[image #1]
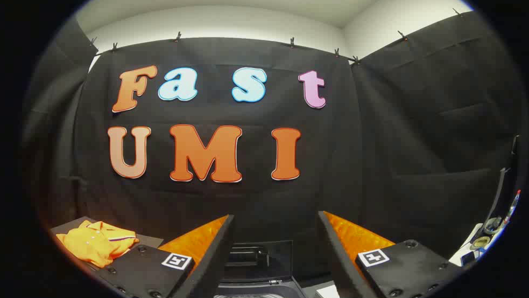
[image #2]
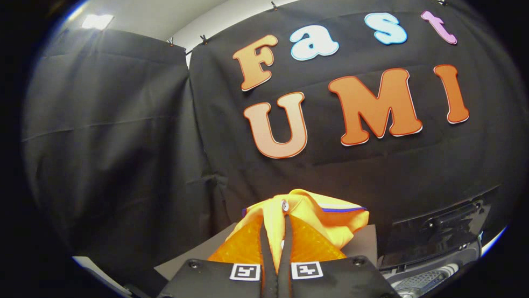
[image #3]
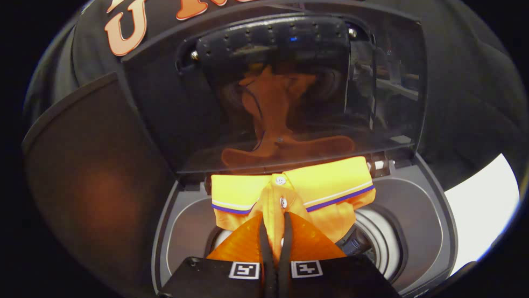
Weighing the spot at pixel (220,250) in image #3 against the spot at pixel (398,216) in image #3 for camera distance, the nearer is the spot at pixel (220,250) in image #3.
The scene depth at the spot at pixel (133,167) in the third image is 21.3 centimetres.
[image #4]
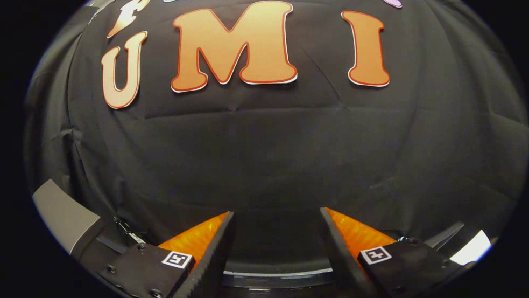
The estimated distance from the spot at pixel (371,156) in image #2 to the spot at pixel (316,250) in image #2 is 70.7 centimetres.
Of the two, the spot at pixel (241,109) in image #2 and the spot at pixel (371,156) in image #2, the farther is the spot at pixel (241,109) in image #2.
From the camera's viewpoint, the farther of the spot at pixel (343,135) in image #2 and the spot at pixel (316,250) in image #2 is the spot at pixel (343,135) in image #2.
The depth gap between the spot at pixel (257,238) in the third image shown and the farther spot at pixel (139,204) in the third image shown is 10.4 centimetres.
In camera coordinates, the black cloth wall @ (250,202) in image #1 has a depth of 89.3 centimetres.
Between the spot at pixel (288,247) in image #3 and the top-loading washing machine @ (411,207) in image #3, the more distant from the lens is the top-loading washing machine @ (411,207) in image #3.
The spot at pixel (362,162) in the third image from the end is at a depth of 67.4 centimetres.
